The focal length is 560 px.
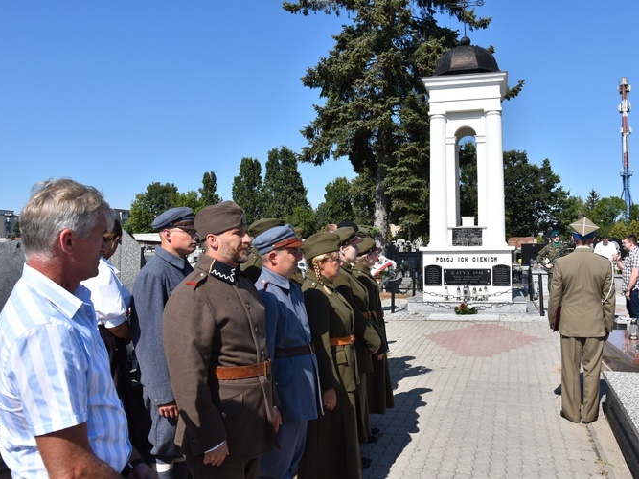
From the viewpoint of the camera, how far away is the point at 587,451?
509cm

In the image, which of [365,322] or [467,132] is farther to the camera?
[467,132]

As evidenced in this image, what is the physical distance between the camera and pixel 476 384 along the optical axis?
7511 millimetres

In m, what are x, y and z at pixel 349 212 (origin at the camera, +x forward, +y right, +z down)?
(37.99, 2.01, -1.85)

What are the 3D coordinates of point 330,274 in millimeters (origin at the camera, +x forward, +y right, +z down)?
(4140, 85, 258)

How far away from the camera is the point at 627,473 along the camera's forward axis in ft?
15.0

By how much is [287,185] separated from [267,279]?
71107 millimetres

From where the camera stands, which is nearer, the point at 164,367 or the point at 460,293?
the point at 164,367

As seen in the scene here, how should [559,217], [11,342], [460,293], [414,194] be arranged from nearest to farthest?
[11,342]
[460,293]
[414,194]
[559,217]

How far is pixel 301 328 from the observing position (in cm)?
353

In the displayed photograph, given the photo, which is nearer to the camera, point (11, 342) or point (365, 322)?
point (11, 342)

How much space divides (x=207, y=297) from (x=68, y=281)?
3.83 feet

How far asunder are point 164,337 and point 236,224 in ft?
2.21

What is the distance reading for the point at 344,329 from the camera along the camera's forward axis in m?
4.17

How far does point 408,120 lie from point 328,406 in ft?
69.0

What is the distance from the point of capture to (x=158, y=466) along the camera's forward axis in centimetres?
350

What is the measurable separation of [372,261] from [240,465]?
3.69 metres

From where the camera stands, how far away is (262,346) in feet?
9.50

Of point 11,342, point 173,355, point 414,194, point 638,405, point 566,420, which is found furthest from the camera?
point 414,194

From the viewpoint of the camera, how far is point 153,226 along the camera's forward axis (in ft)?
13.0

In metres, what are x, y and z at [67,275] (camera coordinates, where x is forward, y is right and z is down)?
(1.62, -0.73, 0.10)

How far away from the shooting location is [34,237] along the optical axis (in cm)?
159

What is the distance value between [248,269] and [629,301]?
9.45 meters
